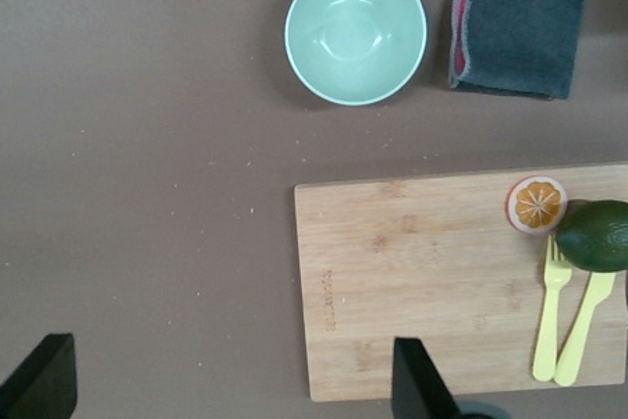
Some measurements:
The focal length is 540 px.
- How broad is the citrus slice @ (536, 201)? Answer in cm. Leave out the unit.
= 5.5
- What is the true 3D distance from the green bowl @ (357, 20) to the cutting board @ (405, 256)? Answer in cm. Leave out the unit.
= 23.4
